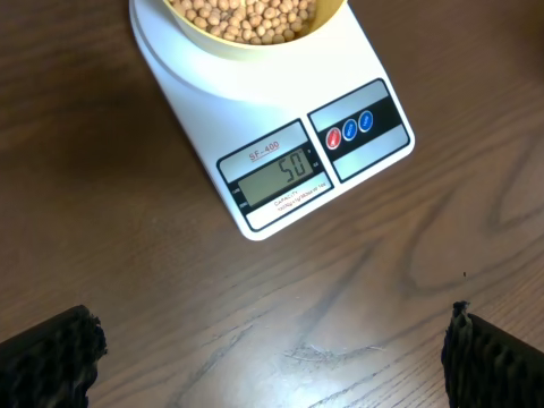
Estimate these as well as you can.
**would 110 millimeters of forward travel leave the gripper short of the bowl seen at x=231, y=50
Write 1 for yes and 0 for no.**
1

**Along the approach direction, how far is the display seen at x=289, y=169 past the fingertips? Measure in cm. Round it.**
around 17 centimeters

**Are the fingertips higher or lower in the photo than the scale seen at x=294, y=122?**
lower

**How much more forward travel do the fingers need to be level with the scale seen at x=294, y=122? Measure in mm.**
around 183 millimeters

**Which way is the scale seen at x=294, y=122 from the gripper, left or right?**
right

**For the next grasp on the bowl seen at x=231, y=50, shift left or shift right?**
left

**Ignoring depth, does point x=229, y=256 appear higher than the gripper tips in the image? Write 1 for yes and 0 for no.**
1

